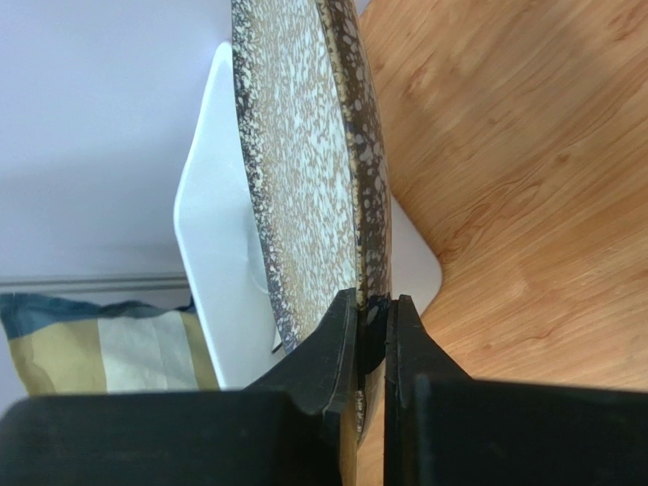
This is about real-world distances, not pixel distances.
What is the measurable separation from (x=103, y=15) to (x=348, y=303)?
1.838 ft

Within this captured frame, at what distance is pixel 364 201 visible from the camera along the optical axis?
0.117 meters

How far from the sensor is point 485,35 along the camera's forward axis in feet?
1.408

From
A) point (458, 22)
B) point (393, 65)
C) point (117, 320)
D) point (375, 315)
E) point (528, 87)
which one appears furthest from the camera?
point (117, 320)

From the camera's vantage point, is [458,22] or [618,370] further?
[458,22]

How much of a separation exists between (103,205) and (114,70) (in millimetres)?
301

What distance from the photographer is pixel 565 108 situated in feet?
1.183

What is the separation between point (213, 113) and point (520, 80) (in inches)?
16.41

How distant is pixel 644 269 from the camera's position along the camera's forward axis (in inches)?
12.19

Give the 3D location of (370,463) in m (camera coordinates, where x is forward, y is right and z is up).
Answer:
(0.573, 0.059, -0.276)

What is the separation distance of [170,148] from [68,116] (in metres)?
0.150

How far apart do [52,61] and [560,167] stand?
577 mm

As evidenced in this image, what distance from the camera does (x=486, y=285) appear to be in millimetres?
427

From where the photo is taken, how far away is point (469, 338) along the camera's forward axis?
0.444m

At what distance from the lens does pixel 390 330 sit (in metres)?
0.107

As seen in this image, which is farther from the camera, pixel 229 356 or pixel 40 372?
pixel 40 372

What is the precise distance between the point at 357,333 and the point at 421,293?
343mm

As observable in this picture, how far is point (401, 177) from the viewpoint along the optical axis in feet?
1.734

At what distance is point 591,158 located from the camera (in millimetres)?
343

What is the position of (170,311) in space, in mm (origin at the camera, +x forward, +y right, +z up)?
(909, -289, -130)

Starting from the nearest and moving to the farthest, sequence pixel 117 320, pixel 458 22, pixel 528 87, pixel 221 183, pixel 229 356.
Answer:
pixel 528 87
pixel 458 22
pixel 229 356
pixel 221 183
pixel 117 320

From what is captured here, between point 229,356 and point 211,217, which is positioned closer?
point 229,356

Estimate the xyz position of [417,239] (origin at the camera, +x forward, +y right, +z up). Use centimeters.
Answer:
(47.8, 9.8, 0.4)
